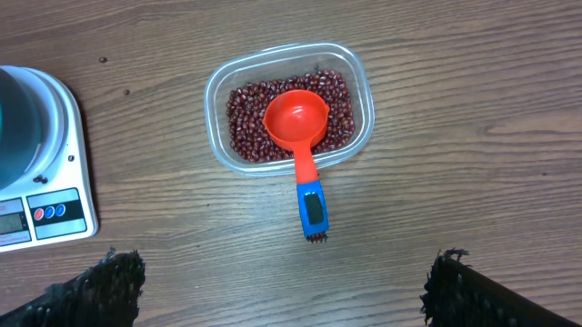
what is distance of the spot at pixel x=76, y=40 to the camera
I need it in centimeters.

38.5

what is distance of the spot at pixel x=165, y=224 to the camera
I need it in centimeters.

36.1

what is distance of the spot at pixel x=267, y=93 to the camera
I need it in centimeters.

32.6

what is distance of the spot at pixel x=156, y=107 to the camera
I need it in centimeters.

36.9

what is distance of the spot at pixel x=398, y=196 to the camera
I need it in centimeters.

33.6

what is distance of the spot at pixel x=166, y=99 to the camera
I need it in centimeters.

36.9

